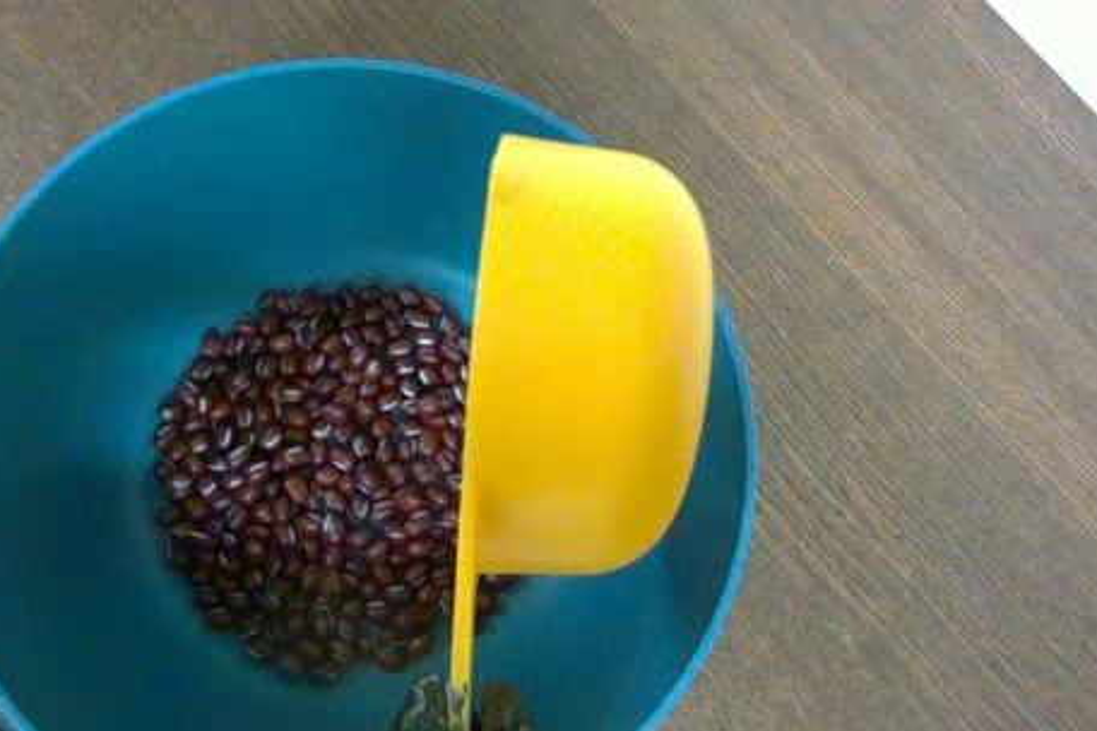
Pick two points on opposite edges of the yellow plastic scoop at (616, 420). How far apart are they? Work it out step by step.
Real size ≈ 2.8 cm
Endpoints: (468, 410), (701, 426)
Size in the image = sqrt((701 - 468)^2 + (426 - 410)^2) = 234 px
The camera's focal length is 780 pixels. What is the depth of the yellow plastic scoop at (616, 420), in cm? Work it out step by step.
Distance from the camera = focal length * real size / size in the image = 780 * 2.8 / 234 = 9.3 cm
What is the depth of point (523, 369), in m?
0.09
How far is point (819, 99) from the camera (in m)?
0.32
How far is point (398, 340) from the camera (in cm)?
22.5
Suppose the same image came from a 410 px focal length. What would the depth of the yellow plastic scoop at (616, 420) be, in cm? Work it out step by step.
Distance from the camera = focal length * real size / size in the image = 410 * 2.8 / 234 = 4.9 cm
